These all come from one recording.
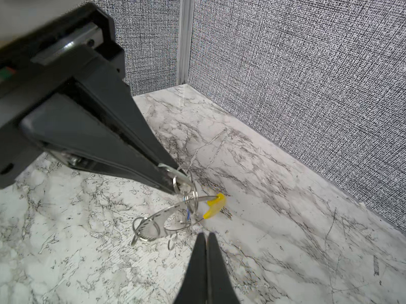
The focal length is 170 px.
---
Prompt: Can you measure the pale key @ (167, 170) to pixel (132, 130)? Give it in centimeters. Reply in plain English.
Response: Around 3.0 centimetres, point to point.

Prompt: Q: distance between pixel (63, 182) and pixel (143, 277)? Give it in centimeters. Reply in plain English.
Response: About 26.0 centimetres apart.

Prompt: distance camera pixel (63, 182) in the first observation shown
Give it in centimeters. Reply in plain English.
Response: It's roughly 38.1 centimetres from the lens.

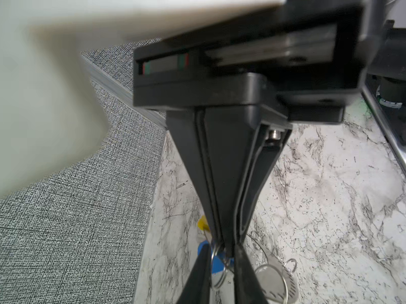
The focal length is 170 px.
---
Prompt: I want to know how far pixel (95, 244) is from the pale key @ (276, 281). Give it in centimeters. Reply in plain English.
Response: Estimated: 53.0 centimetres.

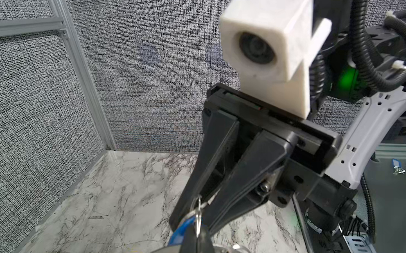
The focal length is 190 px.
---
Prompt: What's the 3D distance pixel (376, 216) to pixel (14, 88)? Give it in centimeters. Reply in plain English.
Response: approx 100.0 centimetres

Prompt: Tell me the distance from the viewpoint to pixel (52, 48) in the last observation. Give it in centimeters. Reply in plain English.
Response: I'd say 58.9 centimetres.

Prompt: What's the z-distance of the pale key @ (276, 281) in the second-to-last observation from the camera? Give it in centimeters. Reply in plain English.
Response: The depth is 31.4 centimetres.

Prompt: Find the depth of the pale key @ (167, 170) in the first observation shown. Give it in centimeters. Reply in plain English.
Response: Depth: 10.7 centimetres.

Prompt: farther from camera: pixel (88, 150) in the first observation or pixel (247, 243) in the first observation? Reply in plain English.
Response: The more distant is pixel (247, 243) in the first observation.

